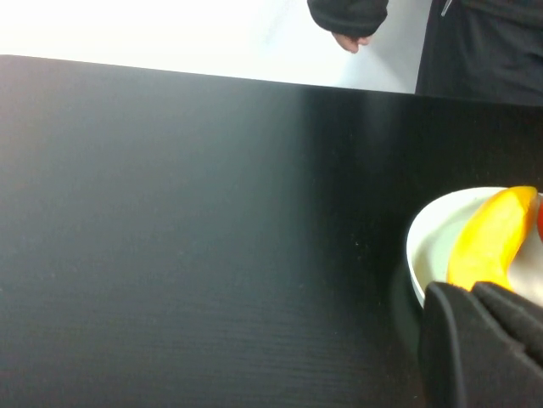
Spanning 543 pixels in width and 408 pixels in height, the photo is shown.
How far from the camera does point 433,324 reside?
0.10 m

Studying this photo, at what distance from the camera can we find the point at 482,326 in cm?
8.5

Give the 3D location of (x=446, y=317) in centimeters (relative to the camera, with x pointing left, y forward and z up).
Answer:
(-3.2, 9.3, -1.9)

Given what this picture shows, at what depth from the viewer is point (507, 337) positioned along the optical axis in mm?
83

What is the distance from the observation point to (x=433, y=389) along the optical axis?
3.97 inches

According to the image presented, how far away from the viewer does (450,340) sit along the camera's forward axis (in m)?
0.09

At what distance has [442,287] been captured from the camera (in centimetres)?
10.7

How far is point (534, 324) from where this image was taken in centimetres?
8.8

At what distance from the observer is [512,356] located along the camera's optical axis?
0.07 metres

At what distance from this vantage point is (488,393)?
61 mm
